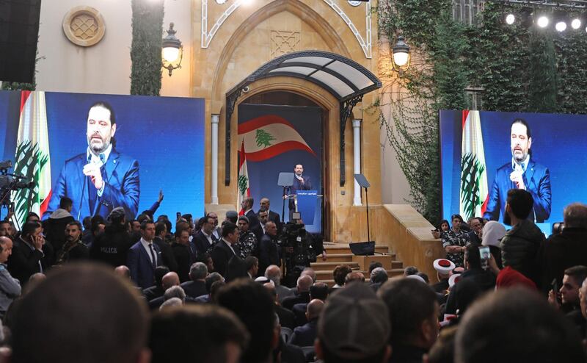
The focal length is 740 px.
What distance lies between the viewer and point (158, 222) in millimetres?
10570

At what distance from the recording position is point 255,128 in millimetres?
21938

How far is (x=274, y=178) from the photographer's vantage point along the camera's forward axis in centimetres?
2212

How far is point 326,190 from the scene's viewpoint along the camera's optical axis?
707 inches

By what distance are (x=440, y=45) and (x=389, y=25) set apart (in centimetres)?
135

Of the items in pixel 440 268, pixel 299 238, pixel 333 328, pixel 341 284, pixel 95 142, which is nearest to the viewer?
pixel 333 328

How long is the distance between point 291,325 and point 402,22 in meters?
12.4

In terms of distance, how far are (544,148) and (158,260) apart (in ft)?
36.9

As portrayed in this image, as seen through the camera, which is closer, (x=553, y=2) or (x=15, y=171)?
(x=15, y=171)

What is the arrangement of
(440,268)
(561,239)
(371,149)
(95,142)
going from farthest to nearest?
(371,149) > (95,142) > (440,268) > (561,239)

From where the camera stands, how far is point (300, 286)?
25.5 feet

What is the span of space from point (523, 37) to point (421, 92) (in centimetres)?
358

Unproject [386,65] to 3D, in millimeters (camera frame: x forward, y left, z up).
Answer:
(17812, -2247, 2816)

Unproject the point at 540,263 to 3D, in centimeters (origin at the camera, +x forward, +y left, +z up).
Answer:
(507, -170, -56)

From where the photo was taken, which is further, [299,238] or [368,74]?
[368,74]

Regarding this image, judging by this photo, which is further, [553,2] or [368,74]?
[553,2]

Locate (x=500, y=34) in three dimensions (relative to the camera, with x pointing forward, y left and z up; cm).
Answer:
(1894, -534, 377)

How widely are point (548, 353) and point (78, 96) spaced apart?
14.3 metres

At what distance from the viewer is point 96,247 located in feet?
28.8

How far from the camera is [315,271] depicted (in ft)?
47.8

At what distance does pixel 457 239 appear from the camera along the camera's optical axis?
13.3 metres

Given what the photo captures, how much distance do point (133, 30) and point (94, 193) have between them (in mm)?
3694

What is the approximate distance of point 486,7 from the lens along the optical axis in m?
18.8
